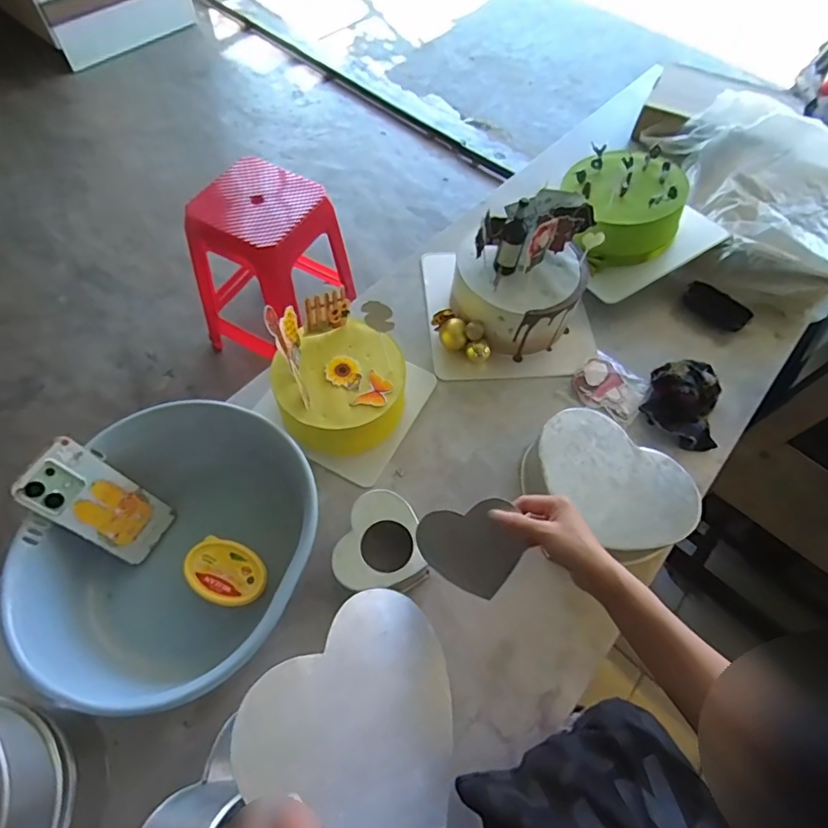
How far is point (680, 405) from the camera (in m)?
0.719
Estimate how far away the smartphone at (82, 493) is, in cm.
57.1
